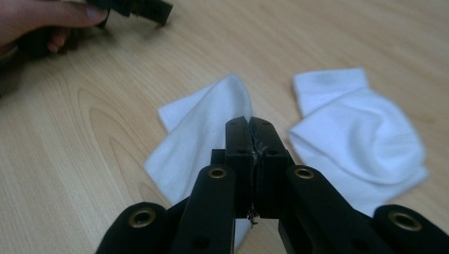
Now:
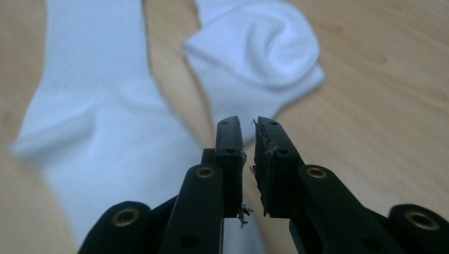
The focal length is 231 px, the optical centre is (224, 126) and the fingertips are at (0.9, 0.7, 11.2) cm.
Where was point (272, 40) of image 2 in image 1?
[375, 137]
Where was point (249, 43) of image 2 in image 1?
[353, 139]
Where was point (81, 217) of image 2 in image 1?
out of view
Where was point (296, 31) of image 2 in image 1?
[396, 128]
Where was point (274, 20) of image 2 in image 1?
[374, 115]
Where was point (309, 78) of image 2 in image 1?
[413, 178]
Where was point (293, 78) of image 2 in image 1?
[399, 178]
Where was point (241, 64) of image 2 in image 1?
[346, 157]
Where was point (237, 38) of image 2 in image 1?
[340, 131]
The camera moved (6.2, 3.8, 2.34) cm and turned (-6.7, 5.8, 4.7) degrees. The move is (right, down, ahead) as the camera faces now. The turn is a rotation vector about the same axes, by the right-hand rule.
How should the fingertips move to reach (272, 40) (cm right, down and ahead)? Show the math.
In image 1: (375, 137)
Lens distortion: small
With the camera's turn undone = (375, 137) rotated by (6.7, -5.8, -4.7) degrees = (343, 99)
Parallax in x = 343 - 272 = 71 px
Pixels from centre = 343 - 224 = 119 px
Depth = (focal length * move right - pixels from centre * move ahead) / parallax = (231 * 6.2 - 119 * 2.34) / 71 = (1432.2 - 278.46) / 71 = 1153.74 / 71 = 16.2 cm
Right of the camera = (x - centre x) * depth / focal length = (272 - 224) * 16.2 / 231 = 3.4 cm
Down from the camera = (y - centre y) * depth / focal length = (40 - 126) * 16.2 / 231 = -6.0 cm
From the fingertips = (right, down, depth) - fingertips = (3.4, -6.0, 16.2) - (0.9, 0.7, 11.2) = (2.5, -6.7, 5.0) cm
If I closed now, would that point be between the fingertips? no
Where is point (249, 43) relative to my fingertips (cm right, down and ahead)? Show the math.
In image 1: (353, 139)
Lens distortion: small
With the camera's turn undone = (353, 139) rotated by (6.7, -5.8, -4.7) degrees = (324, 103)
Parallax in x = 324 - 249 = 75 px
Pixels from centre = 324 - 224 = 100 px
Depth = (focal length * move right - pixels from centre * move ahead) / parallax = (231 * 6.2 - 100 * 2.34) / 75 = (1432.2 - 234) / 75 = 1198.2 / 75 = 16.0 cm
Right of the camera = (x - centre x) * depth / focal length = (249 - 224) * 16.0 / 231 = 1.7 cm
Down from the camera = (y - centre y) * depth / focal length = (43 - 126) * 16.0 / 231 = -5.7 cm
From the fingertips = (right, down, depth) - fingertips = (1.7, -5.7, 16.0) - (0.9, 0.7, 11.2) = (0.8, -6.4, 4.8) cm
If I closed now, would that point be between the fingertips? no
